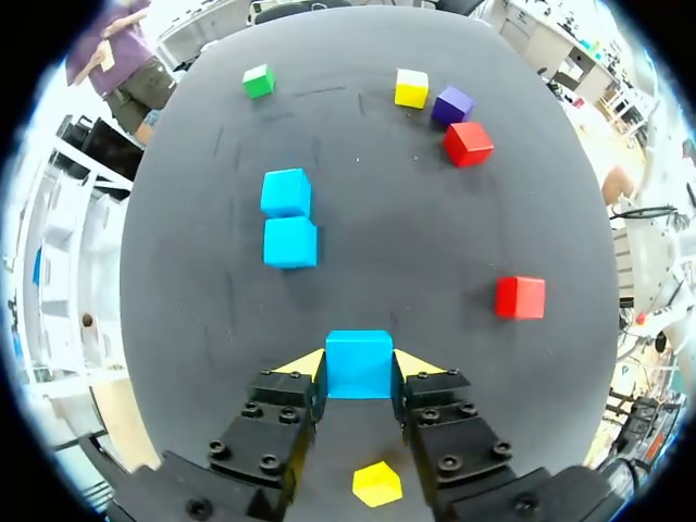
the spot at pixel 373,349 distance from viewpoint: 9.8 centimetres
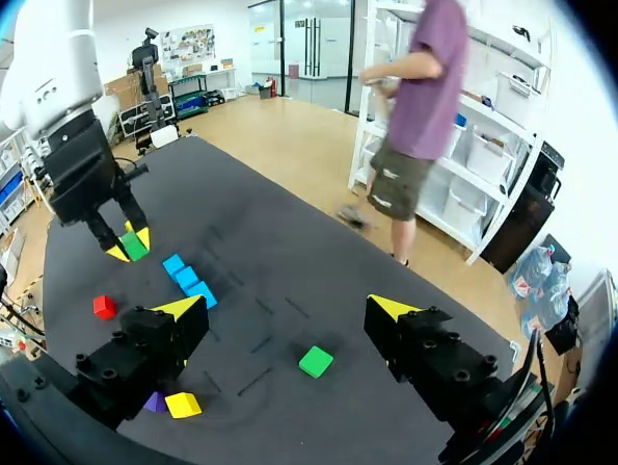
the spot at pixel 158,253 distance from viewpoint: 34.6 centimetres
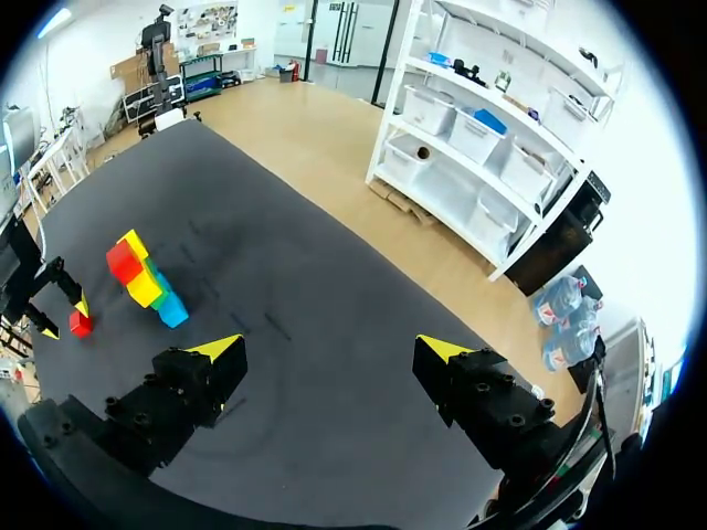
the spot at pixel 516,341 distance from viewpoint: 100.4 centimetres
